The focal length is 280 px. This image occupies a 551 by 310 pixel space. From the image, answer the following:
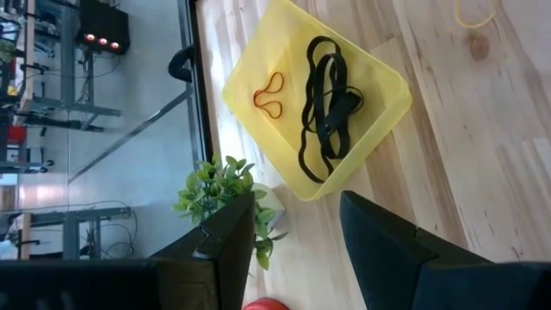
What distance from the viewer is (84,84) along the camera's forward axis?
334.1cm

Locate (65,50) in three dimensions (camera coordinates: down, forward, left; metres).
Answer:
(-1.189, 3.058, 2.349)

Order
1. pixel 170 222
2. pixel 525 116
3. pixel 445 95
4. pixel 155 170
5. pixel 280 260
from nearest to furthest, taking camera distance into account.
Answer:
pixel 525 116, pixel 445 95, pixel 280 260, pixel 170 222, pixel 155 170

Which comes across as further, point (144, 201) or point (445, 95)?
point (144, 201)

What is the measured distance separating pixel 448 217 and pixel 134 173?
310.4 centimetres

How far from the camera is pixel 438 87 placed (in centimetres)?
31.7

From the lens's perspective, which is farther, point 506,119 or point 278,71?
point 278,71

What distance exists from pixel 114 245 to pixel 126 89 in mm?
1767

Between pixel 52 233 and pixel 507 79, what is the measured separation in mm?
3476

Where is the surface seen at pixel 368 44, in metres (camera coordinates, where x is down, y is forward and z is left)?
(-0.153, 0.376, -0.123)

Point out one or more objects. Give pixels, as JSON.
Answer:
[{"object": "bin", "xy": [379, 113]}]

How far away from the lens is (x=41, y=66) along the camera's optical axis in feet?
9.348

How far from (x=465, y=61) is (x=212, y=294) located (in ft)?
1.163

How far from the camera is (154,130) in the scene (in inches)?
105.31

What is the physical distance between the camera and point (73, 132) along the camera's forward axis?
14.158ft

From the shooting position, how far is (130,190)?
2.951 meters

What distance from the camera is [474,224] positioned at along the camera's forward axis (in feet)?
0.953

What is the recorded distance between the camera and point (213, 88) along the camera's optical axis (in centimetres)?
60.8
